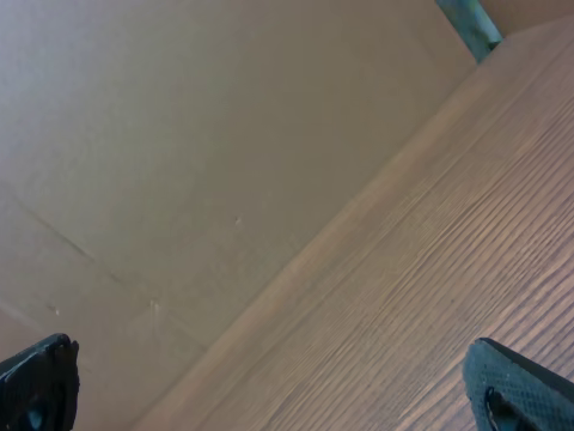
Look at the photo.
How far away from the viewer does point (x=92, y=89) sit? 535 mm.
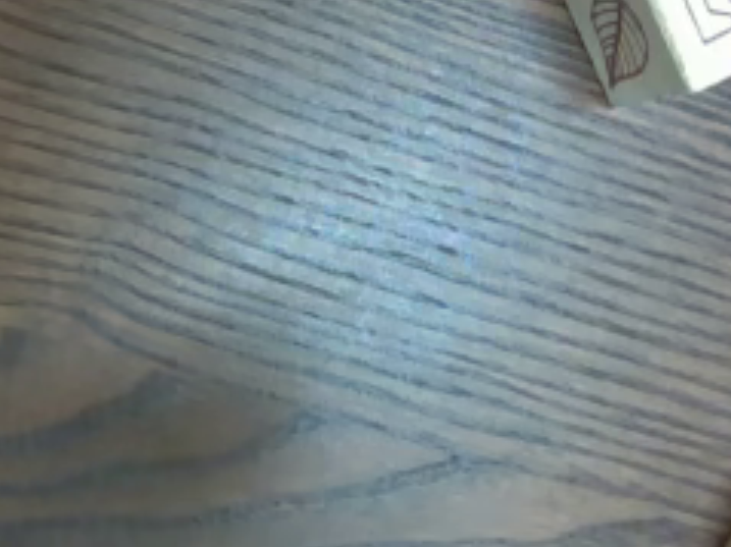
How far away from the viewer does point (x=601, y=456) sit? 221 mm.
